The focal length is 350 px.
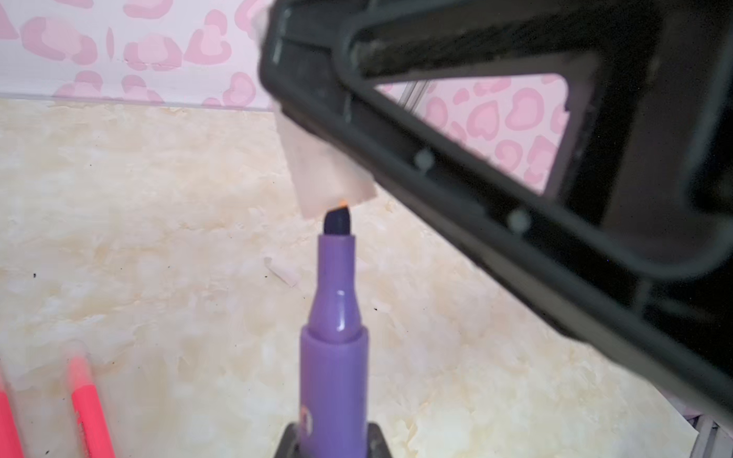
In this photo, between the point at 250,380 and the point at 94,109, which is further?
the point at 94,109

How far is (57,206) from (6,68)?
0.22 metres

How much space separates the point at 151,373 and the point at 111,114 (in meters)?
0.34

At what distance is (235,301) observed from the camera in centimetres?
33.7

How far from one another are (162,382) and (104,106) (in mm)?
367

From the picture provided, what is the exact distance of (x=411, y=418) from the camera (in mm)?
341

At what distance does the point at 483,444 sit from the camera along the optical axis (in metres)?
0.36

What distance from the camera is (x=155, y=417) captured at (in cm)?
24.4

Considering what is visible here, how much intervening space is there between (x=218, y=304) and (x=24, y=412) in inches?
6.00

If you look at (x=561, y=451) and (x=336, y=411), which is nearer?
(x=336, y=411)

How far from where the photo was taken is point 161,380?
26.1cm

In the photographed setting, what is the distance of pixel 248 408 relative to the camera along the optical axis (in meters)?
0.28

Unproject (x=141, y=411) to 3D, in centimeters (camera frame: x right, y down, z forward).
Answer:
(-16.8, 12.7, 24.2)

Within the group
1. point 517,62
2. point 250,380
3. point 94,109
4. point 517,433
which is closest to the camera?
point 517,62

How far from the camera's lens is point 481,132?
0.77 metres

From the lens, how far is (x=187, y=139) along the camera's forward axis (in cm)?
46.6

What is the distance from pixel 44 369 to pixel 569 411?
534 mm

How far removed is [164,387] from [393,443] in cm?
20.2

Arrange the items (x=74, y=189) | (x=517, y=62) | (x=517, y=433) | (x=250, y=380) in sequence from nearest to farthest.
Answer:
(x=517, y=62) → (x=250, y=380) → (x=74, y=189) → (x=517, y=433)

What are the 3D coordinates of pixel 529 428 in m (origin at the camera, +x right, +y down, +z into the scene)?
(0.176, 0.205, 0.400)

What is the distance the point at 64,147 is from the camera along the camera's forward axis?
366 millimetres

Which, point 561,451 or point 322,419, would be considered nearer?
point 322,419

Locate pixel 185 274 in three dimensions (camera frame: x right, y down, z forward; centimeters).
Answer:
(-18.0, 4.2, 33.2)
